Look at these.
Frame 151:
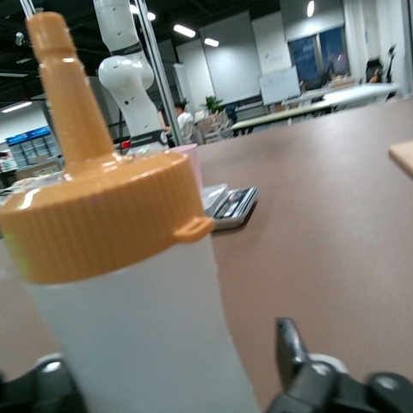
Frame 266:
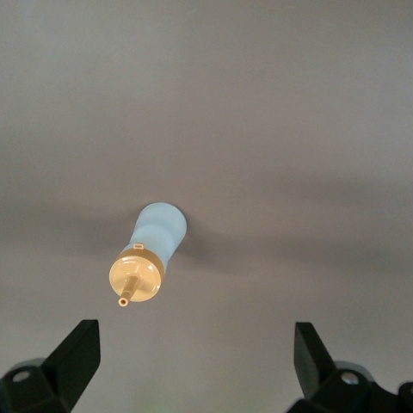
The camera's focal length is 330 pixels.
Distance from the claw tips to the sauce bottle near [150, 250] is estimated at 187 millimeters.
